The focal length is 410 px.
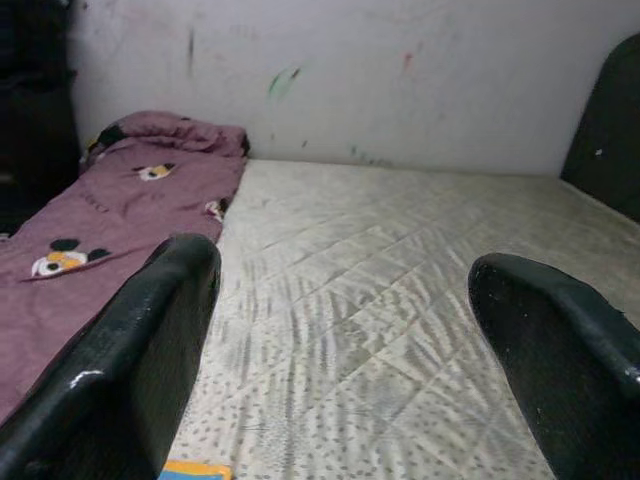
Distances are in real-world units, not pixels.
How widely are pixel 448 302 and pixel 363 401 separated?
1.051 feet

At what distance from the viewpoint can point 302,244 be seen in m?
0.97

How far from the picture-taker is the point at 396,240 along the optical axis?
1.03 metres

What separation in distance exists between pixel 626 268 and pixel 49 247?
136.6cm

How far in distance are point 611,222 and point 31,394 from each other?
1588mm

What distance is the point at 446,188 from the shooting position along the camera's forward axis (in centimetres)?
141.6

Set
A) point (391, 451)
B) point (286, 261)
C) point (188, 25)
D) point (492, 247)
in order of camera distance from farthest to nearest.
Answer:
point (188, 25), point (492, 247), point (286, 261), point (391, 451)

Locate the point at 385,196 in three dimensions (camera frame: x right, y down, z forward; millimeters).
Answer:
(202, -135, 1291)

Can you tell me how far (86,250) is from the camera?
83.5 cm

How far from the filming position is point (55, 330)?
624mm

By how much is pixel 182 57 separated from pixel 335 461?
1.31 meters

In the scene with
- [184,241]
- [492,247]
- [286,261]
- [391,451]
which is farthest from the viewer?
[492,247]

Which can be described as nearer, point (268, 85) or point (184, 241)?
point (184, 241)

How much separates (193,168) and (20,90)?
460 mm

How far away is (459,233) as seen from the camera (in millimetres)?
1106

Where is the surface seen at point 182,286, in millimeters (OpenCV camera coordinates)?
(-26, 9, 76)

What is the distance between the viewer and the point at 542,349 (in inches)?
2.97

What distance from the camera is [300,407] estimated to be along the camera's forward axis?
0.57 metres

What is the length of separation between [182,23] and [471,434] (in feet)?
4.54

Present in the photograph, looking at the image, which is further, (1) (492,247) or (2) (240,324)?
(1) (492,247)

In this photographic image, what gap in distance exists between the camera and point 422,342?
704 millimetres

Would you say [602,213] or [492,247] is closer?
[492,247]

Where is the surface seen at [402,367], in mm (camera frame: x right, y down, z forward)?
(129, 207, 649)
